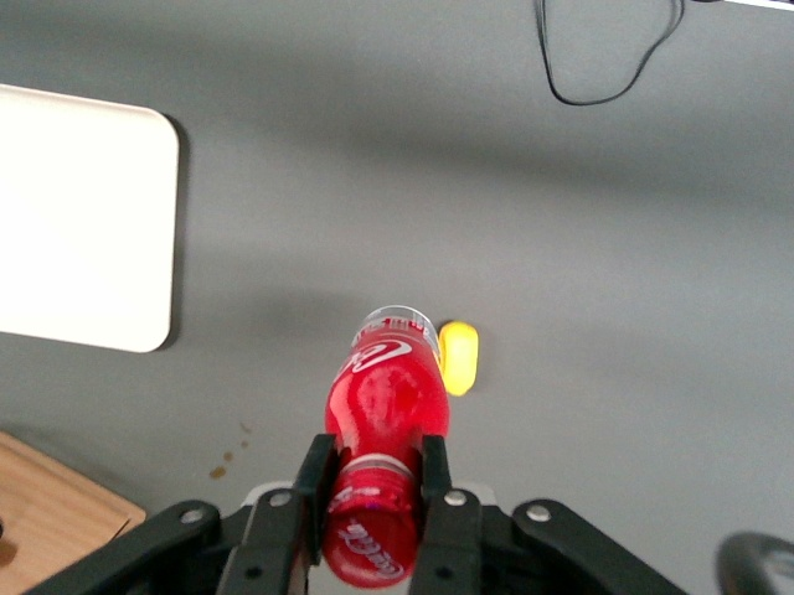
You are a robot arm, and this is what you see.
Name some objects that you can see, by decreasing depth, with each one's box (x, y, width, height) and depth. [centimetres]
wooden board: [0, 433, 145, 162]; 52.6 cm
white rectangular tray: [0, 86, 179, 266]; 51.5 cm
yellow plastic object: [439, 321, 40, 76]; 50.7 cm

